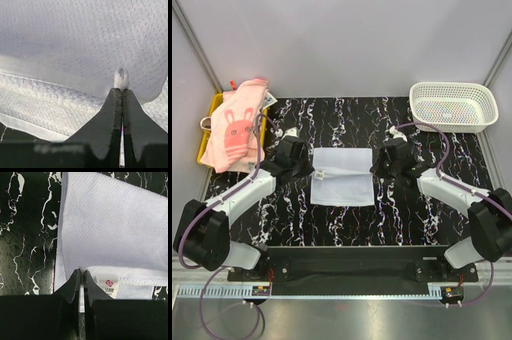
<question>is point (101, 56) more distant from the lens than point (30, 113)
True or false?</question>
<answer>False.</answer>
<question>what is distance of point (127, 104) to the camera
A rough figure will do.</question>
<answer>Looks like 5 in.</answer>
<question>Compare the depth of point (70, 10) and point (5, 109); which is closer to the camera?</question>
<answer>Point (70, 10) is the nearer one.</answer>
